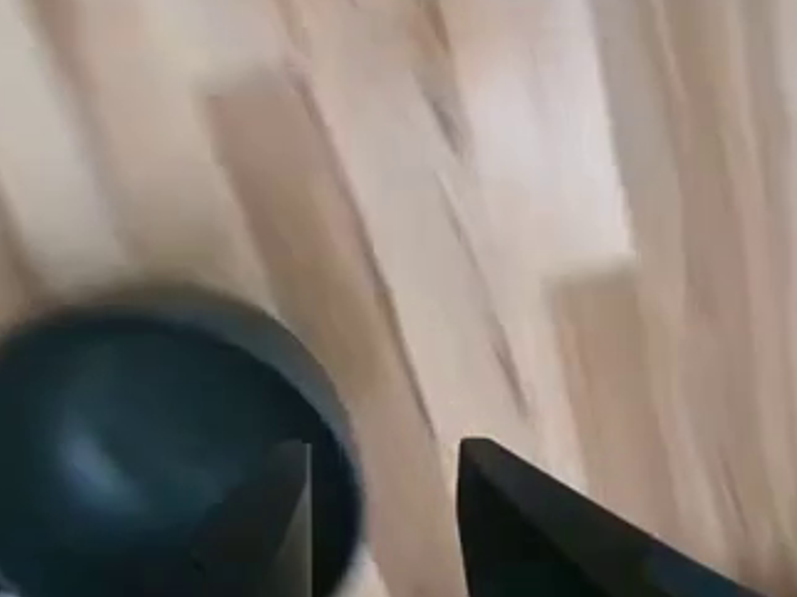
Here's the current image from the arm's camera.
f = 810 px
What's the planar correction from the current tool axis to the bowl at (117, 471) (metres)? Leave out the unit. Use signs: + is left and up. [0.091, -0.109]
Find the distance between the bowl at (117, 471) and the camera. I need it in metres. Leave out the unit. 0.324
